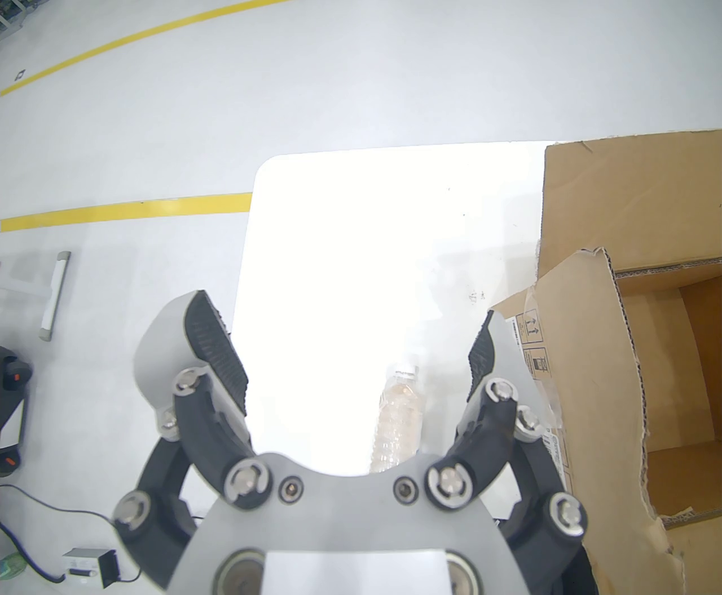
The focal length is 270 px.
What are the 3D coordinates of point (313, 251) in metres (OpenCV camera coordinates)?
(-0.065, -0.088, 0.483)

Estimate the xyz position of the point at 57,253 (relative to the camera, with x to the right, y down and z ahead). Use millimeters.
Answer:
(-1611, -258, 1371)

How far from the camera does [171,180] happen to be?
4.405 ft

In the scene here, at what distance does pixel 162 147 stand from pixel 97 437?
4.859 ft

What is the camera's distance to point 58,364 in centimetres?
124.2

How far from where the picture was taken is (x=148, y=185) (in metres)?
1.36

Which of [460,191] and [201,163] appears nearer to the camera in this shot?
[460,191]

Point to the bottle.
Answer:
[397, 420]

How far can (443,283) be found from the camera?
1.429 ft

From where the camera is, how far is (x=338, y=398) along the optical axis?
0.42 m

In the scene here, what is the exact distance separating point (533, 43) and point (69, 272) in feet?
8.63

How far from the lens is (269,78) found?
4.533 feet

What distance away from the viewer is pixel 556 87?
3.678 ft

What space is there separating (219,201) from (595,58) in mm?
1922

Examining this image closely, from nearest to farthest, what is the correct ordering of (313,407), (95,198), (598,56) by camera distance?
1. (313,407)
2. (598,56)
3. (95,198)

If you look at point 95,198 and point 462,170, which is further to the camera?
point 95,198

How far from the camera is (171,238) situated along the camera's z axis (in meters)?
1.28

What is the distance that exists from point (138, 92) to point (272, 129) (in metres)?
1.04

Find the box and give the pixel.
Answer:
(597,394)
